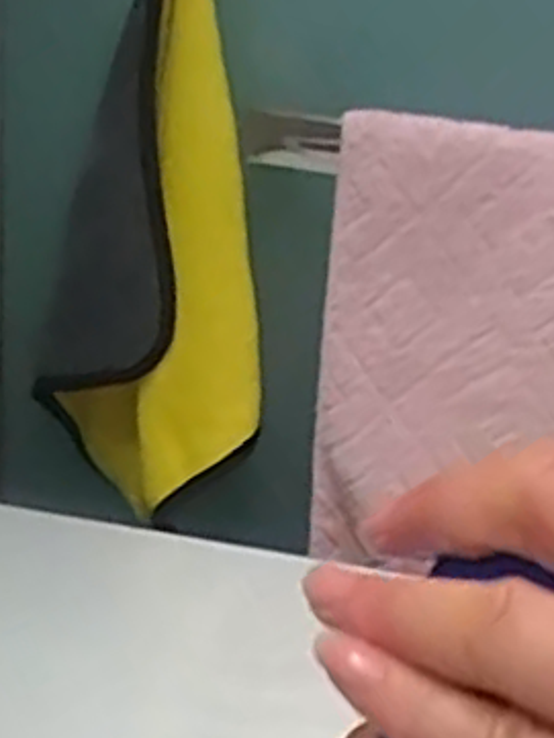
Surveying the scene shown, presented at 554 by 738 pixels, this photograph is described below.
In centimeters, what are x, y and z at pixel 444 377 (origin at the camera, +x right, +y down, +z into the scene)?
(9.5, 0.5, 67.7)

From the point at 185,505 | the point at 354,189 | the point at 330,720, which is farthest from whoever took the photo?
the point at 185,505

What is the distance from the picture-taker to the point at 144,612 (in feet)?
2.019

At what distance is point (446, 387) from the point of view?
67.9cm

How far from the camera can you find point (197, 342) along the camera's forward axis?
0.696 metres

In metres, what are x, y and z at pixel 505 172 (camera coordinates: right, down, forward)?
(0.120, -0.103, 0.627)

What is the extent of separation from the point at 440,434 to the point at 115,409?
20.7 cm

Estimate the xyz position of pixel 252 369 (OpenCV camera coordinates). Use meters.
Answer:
(-0.015, 0.000, 0.713)

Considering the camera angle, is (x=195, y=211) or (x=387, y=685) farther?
(x=195, y=211)

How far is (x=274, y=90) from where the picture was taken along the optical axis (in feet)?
2.290

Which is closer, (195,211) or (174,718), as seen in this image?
(174,718)

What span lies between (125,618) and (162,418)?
0.132m

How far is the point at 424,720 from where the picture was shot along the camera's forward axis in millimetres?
189

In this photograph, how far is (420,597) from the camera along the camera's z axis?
0.643 ft

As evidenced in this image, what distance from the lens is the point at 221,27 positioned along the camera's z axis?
659mm

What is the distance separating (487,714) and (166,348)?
523 mm

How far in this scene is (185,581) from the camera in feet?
2.102

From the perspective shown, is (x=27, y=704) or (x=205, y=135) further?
(x=205, y=135)

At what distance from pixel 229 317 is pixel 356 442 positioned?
0.346ft

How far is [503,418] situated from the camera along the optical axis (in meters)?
0.679

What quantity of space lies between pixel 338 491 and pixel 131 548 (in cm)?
13.3

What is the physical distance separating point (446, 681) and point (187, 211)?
51.1cm

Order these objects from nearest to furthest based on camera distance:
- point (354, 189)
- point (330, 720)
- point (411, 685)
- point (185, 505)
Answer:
point (411, 685) → point (330, 720) → point (354, 189) → point (185, 505)
